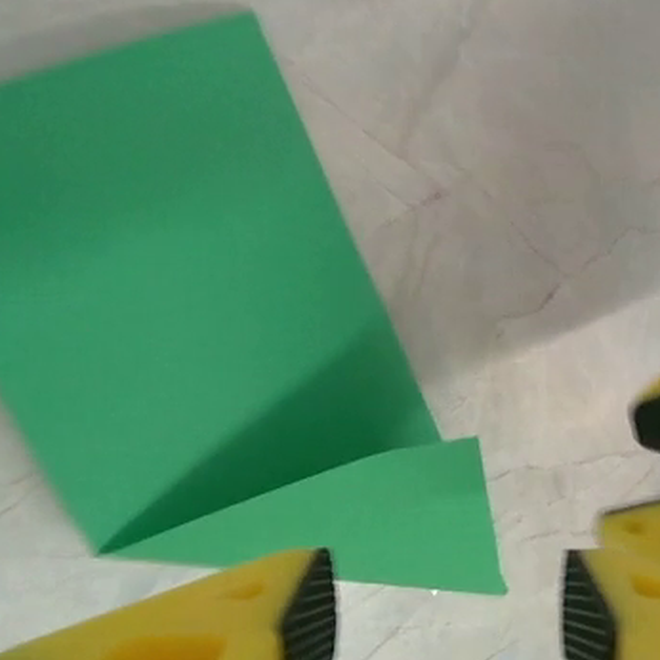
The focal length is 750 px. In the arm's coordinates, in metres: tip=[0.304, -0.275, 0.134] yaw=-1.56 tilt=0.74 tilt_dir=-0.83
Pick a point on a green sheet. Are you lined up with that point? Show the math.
Green sheet: pixel (119, 216)
Going straight down, the gripper lands at: (189, 450)
Error right in the image ~ -0.016 m
Error up in the image ~ 0.058 m
Image right, in the arm's axes = (cos(yaw), sin(yaw)) = (cos(-1.56), sin(-1.56)) = (0.011, -1.000)
Image up, in the arm's axes = (-sin(yaw), cos(yaw)) = (1.000, 0.011)
Move = error right * image right + error up * image up = -0.016 * (0.011, -1.000) + 0.058 * (1.000, 0.011) = (0.058, 0.017) m
Goal = tip + move = (0.304, -0.275) + (0.058, 0.017) = (0.362, -0.258) m
Length of the move = sqrt(0.058**2 + 0.017**2) = 0.060 m
Lined up (within 0.02 m)? 0.060 >= 0.02, so no
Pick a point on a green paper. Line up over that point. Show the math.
Green paper: pixel (399, 515)
Going straight down, the gripper lands at: (189, 450)
Error right in the image ~ 0.061 m
Error up in the image ~ -0.026 m
Image right, in the arm's axes = (cos(yaw), sin(yaw)) = (cos(-1.56), sin(-1.56)) = (0.011, -1.000)
Image up, in the arm's axes = (-sin(yaw), cos(yaw)) = (1.000, 0.011)
Move = error right * image right + error up * image up = 0.061 * (0.011, -1.000) + (-0.026) * (1.000, 0.011) = (-0.025, -0.061) m
Goal = tip + move = (0.304, -0.275) + (-0.025, -0.061) = (0.279, -0.336) m
Length of the move = sqrt((-0.025)**2 + (-0.061)**2) = 0.066 m
Lined up already (within 0.02 m)? 0.066 >= 0.02, so no
